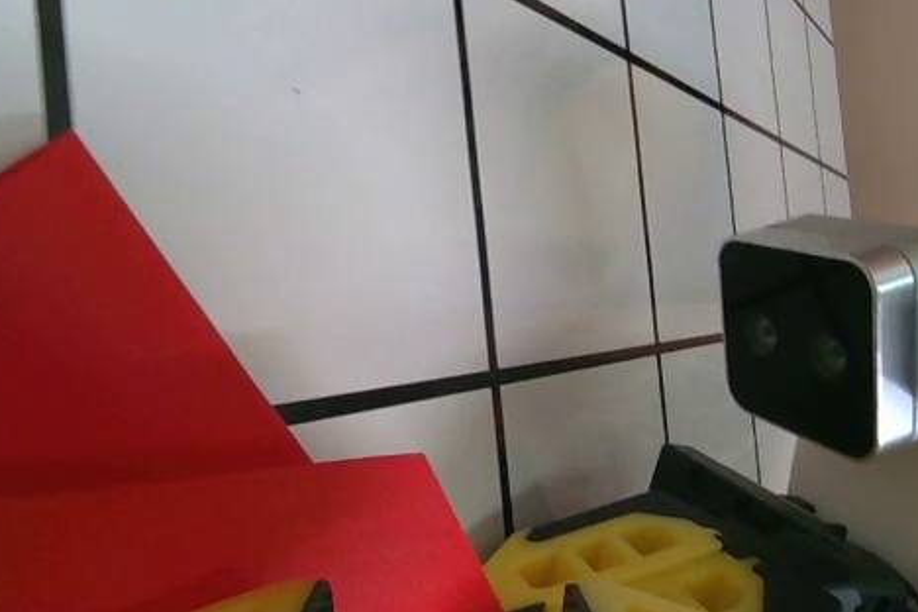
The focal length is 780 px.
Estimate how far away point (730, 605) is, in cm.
14.2
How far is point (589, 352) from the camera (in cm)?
22.3
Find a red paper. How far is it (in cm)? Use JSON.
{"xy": [16, 348], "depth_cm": 9.7}
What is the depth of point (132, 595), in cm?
9.9
